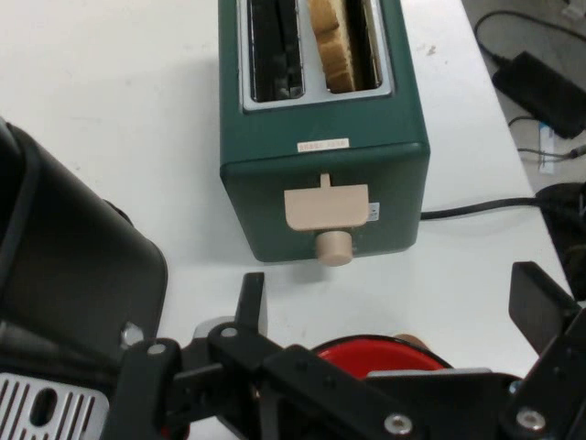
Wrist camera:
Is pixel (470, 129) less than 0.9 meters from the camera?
Yes
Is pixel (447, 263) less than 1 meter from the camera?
Yes
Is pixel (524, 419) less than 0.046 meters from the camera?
No
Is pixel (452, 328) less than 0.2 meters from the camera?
No
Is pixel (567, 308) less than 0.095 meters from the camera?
No
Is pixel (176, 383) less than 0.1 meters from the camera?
No
